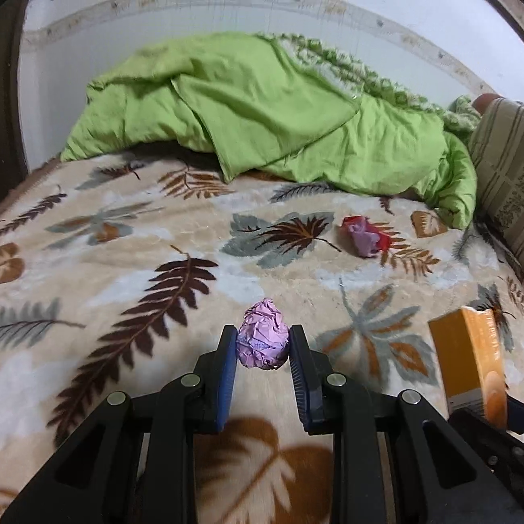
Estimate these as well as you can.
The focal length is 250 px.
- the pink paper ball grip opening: 2.4 cm
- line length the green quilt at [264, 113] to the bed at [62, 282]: 40.0 cm
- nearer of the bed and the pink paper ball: The pink paper ball
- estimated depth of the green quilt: 37.5 cm
